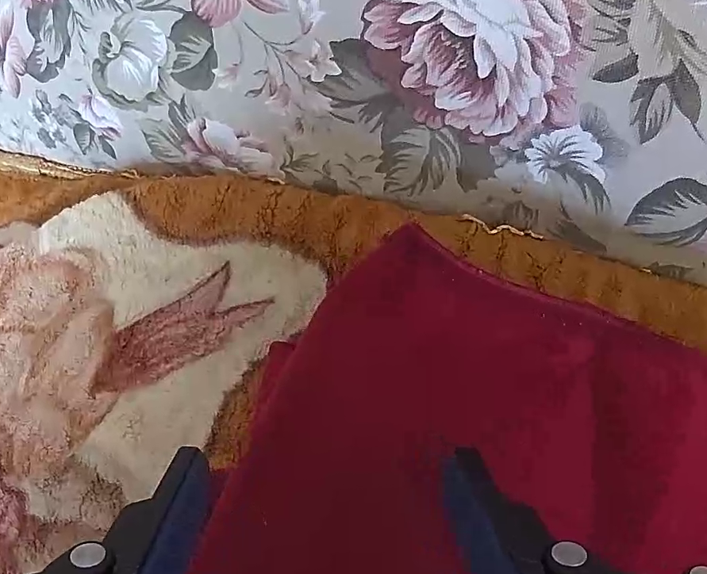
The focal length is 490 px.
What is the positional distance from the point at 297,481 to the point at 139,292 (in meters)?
0.147

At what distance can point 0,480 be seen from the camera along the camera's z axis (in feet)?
0.611

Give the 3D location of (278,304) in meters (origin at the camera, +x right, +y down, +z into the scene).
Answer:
(-0.033, 0.008, 0.218)

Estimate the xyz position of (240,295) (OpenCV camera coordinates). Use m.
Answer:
(-0.052, 0.004, 0.223)

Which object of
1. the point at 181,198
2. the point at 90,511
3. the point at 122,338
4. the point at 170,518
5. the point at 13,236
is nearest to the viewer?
the point at 170,518

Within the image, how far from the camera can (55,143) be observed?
11.82 inches

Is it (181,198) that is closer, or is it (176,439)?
(176,439)

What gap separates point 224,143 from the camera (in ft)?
0.804

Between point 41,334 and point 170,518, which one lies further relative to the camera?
point 41,334

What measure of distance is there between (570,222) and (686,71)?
0.281 feet

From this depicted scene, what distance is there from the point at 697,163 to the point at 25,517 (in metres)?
0.326

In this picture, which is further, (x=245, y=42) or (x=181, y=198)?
(x=181, y=198)

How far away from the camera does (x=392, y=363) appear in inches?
6.09

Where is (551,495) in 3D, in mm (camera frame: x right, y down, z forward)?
(61, 62, 131)

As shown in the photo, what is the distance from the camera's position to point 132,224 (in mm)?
246

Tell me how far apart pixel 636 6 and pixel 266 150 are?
0.182m

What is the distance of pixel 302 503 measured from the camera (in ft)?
0.429

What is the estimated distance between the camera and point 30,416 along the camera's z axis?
0.204m

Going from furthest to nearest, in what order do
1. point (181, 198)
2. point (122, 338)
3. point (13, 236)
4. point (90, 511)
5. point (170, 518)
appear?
point (13, 236) → point (181, 198) → point (122, 338) → point (90, 511) → point (170, 518)

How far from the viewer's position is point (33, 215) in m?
0.305

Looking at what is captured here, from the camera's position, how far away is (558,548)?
0.237 feet

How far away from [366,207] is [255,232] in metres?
0.055
